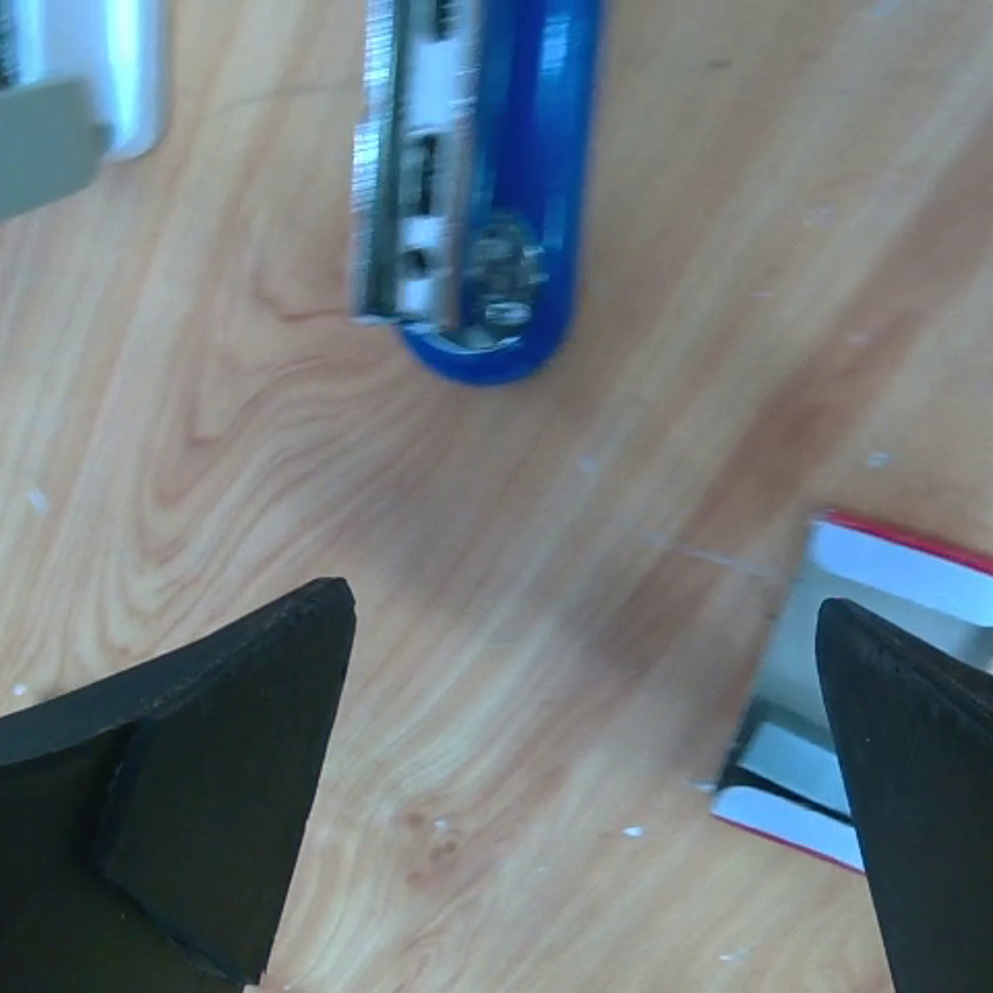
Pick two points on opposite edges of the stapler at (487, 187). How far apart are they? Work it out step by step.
Physical size ≈ 4.1 cm
Opposite edges: (353, 176), (582, 196)
Apparent size = √((582 - 353)² + (196 - 176)²) = 230 px
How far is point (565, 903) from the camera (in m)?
0.204
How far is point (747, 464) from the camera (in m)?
0.157
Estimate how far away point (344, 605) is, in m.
0.146
